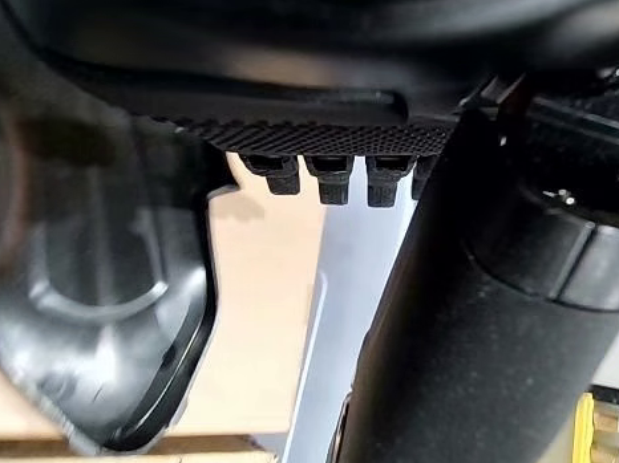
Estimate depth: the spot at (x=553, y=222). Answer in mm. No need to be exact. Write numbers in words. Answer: Fifty-four millimetres
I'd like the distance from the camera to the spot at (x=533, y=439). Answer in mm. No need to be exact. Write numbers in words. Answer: Seventy-five millimetres
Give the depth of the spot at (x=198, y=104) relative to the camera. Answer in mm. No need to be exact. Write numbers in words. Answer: Seventy millimetres
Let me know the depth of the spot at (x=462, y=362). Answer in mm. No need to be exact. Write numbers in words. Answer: Seventy-one millimetres
